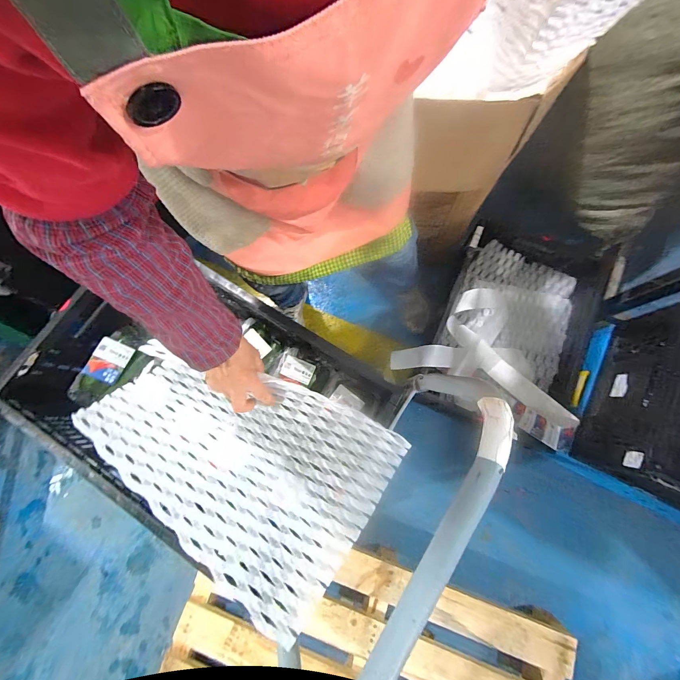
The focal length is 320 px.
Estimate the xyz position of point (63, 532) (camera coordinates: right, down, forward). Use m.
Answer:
(-0.884, 0.615, 1.035)

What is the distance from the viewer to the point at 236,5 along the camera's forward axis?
0.134 metres

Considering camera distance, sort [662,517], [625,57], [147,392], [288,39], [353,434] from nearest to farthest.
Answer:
[288,39], [353,434], [147,392], [625,57], [662,517]

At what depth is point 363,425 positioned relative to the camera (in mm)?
498

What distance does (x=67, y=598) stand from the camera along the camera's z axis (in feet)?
3.270

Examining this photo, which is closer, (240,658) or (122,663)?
(240,658)

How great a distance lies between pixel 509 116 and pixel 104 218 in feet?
2.396

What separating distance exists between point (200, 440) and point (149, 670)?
95.1 cm

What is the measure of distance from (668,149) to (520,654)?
1343mm

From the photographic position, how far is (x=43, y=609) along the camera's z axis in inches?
39.19

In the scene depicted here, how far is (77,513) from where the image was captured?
1041mm

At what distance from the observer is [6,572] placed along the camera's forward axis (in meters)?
1.009

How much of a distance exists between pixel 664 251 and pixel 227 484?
5.568 ft

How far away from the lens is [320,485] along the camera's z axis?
19.51 inches

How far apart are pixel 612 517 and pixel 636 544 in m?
0.091

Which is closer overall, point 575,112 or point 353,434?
point 353,434

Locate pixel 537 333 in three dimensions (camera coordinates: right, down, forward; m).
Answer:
(0.601, -0.019, 0.980)

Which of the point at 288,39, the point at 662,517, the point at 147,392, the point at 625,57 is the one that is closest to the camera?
the point at 288,39

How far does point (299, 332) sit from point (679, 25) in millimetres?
1012

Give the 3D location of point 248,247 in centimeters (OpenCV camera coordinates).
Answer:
(-17.0, -17.3, 60.1)

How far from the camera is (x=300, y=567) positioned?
436mm

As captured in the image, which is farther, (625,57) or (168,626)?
(168,626)

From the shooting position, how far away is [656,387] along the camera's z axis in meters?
0.700
